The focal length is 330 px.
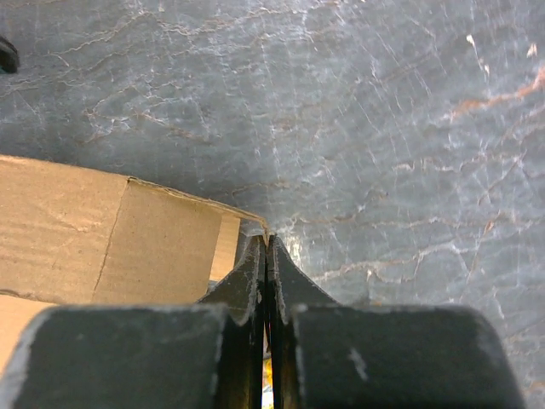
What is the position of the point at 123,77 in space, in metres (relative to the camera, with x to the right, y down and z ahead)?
(-0.101, -0.088, 0.227)

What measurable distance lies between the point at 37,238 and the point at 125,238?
3.0 cm

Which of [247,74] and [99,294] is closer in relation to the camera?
[99,294]

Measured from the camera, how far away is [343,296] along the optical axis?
0.753 feet

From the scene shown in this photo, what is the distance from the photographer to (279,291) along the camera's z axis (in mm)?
88

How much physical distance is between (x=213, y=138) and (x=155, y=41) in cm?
7.9

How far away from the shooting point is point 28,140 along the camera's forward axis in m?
0.222

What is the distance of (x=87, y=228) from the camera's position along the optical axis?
0.118 meters

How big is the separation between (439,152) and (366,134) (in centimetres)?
5.5

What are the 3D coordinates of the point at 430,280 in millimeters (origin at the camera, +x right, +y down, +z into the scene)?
(113, 53, 234)

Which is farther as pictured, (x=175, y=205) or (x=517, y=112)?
(x=517, y=112)

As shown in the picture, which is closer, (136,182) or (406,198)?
(136,182)

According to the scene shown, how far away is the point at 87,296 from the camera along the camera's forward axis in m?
0.111

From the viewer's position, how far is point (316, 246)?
230 mm

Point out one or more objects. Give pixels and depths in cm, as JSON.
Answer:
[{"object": "cardboard", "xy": [77, 221], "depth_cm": 11.8}]

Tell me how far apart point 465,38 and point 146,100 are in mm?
235

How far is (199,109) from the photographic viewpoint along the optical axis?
22.9 cm

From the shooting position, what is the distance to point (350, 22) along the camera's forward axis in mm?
238
